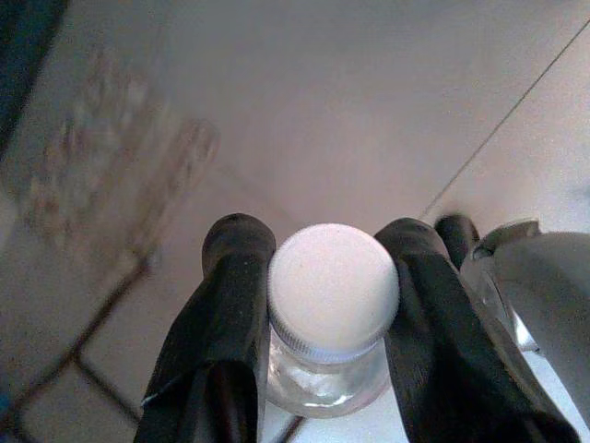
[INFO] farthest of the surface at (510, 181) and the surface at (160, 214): the surface at (160, 214)
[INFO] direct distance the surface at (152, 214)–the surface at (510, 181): 63.2 cm
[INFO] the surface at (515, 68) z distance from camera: 54.9 cm
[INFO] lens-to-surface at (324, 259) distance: 8.0 cm
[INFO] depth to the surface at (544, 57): 54.0 cm
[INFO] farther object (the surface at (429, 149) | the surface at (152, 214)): the surface at (152, 214)
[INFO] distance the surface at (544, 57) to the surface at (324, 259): 63.1 cm
